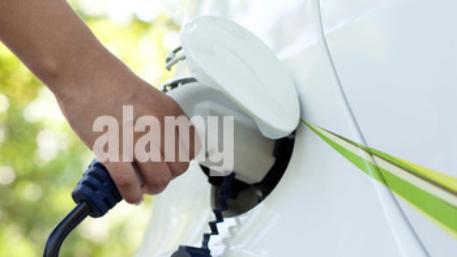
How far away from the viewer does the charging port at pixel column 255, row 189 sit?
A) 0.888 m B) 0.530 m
A
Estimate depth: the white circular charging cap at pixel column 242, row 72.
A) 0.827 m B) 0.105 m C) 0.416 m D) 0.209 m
A
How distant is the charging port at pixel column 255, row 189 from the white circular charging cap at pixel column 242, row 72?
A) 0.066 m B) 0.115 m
B
